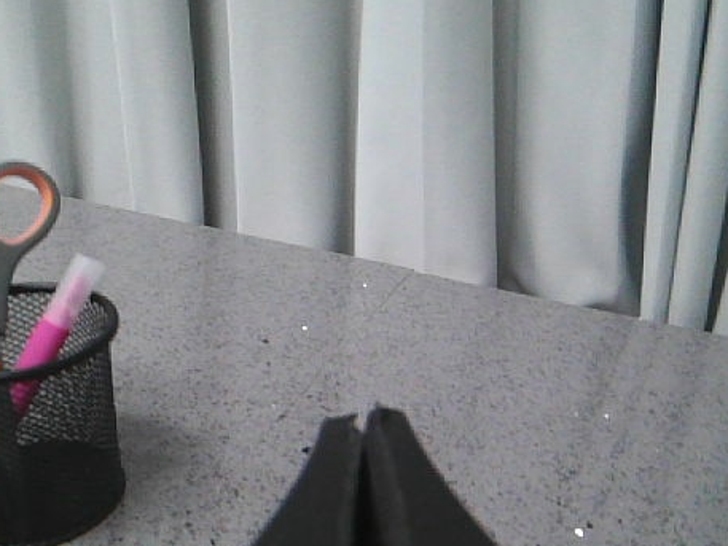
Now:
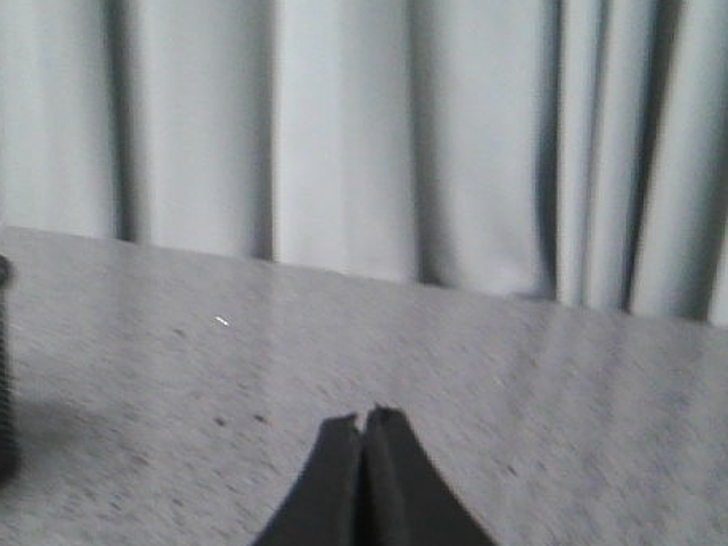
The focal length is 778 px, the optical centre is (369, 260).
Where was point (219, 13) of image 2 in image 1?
[305, 13]
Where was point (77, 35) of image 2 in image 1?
[167, 32]
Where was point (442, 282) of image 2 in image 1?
[520, 286]
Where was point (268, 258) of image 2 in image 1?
[348, 253]
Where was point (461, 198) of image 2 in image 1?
[543, 201]
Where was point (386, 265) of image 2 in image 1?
[464, 266]
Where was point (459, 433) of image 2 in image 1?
[535, 472]
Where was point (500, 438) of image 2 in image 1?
[576, 479]
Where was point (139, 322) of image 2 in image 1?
[227, 328]
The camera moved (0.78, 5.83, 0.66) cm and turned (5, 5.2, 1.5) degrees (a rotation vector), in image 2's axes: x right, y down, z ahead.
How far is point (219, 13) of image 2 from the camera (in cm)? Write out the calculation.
In image 1: (305, 13)
Lens distortion: small
Without the rotation = (305, 13) rotated by (-5, -5.2, -1.5) degrees = (230, 86)
Disparity in y = 86 - 13 = 73 px
Pixels from centre = 86 - 260 = -174 px
Depth = (focal length * move down - pixels from centre * move ahead) / disparity = (778 * 5.83 - (-174) * 0.66) / 73 = (4535.74 - (-114.84)) / 73 = 4650.58 / 73 = 63.7 cm
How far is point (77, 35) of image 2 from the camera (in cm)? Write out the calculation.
In image 1: (167, 32)
Lens distortion: small
Without the rotation = (167, 32) rotated by (-5, -5.2, -1.5) degrees = (90, 105)
Disparity in y = 105 - 35 = 70 px
Pixels from centre = 105 - 260 = -155 px
Depth = (focal length * move down - pixels from centre * move ahead) / disparity = (778 * 5.83 - (-155) * 0.66) / 70 = (4535.74 - (-102.3)) / 70 = 4638.04 / 70 = 66.3 cm
